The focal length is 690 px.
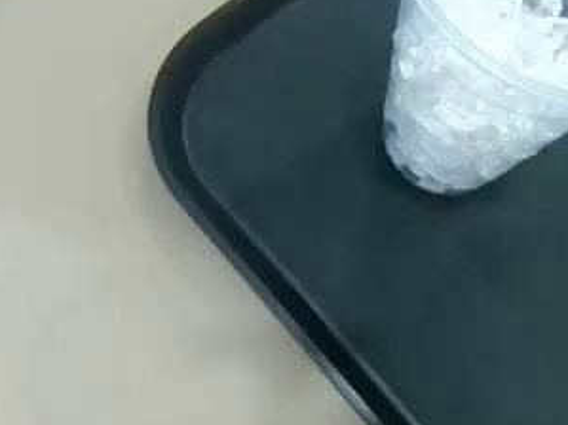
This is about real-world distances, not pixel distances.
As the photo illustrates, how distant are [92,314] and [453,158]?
0.17m

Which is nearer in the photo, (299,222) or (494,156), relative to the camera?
(494,156)

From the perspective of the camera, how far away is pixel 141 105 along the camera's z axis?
1.039ft

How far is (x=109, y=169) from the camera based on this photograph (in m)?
0.31

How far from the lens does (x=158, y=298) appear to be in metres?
0.29

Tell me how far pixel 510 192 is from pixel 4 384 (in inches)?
9.59

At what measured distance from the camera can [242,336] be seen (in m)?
0.29

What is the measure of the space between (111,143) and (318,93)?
9.8cm

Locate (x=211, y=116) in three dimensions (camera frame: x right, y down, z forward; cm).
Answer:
(-3.3, -4.4, 31.3)

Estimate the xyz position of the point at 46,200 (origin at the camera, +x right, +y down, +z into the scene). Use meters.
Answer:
(-0.109, -0.007, 0.306)

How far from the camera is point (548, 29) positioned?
8.57 inches

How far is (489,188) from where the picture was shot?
30.1 cm

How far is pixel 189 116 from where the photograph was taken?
1.027 feet

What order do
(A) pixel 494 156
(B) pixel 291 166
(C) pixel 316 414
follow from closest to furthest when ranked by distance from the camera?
(A) pixel 494 156
(C) pixel 316 414
(B) pixel 291 166

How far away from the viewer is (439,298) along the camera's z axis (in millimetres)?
289

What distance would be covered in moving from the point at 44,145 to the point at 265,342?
140 mm

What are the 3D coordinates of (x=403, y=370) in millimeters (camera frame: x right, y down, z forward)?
(51, 66, 282)

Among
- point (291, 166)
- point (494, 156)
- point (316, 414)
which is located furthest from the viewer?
point (291, 166)

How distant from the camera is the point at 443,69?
0.607ft

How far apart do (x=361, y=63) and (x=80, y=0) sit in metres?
0.14

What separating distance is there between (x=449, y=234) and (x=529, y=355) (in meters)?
0.06

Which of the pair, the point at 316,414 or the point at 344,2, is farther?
the point at 344,2

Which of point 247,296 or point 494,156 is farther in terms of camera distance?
point 247,296
